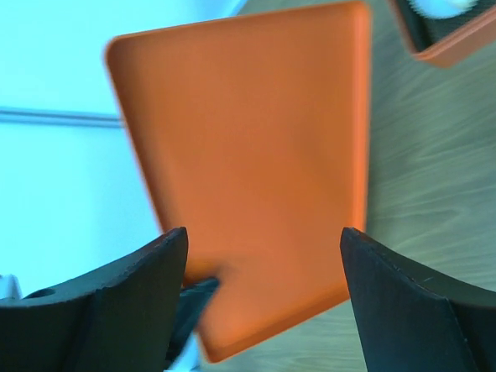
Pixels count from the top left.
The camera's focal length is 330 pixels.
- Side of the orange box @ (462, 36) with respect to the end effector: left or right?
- The orange box @ (462, 36)? right.
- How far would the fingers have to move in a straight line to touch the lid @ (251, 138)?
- Distance is 14.4 centimeters.
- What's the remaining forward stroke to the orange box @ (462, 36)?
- About 23.1 centimeters.
